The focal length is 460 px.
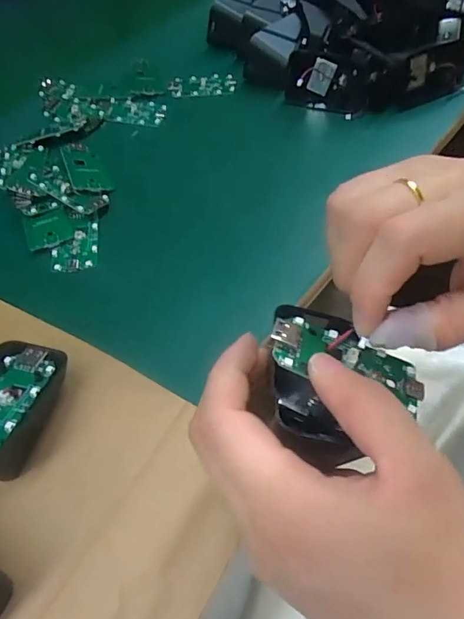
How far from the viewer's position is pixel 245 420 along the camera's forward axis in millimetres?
149

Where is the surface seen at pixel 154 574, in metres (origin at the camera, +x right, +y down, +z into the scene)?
(-0.035, 0.119, 0.207)

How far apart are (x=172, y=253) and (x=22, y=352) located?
123mm

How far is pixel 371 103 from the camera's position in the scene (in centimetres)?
40.8

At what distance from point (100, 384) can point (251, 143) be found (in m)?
0.247

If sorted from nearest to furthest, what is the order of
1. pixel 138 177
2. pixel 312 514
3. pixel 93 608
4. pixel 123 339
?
pixel 312 514 < pixel 93 608 < pixel 123 339 < pixel 138 177

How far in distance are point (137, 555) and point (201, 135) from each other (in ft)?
1.071

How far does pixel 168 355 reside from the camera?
0.274 m

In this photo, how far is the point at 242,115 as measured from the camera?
0.420 m

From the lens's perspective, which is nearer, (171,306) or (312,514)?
(312,514)

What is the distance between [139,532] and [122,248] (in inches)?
7.46

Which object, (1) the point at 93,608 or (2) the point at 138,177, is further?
(2) the point at 138,177

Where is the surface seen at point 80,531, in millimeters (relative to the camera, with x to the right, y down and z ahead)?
(-72, 105, 218)

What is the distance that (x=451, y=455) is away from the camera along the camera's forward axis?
0.981 feet

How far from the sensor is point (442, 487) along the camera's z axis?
0.135 meters

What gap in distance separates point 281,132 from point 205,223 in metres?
0.128

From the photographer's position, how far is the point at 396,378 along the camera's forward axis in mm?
188

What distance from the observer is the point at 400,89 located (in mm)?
401

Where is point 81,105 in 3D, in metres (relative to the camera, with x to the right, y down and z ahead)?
(-0.138, -0.188, 0.423)

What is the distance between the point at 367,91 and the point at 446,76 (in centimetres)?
7.6

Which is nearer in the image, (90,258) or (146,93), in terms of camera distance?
(90,258)

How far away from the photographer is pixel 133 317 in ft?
0.961

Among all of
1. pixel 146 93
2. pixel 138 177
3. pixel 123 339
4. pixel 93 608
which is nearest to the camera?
pixel 93 608
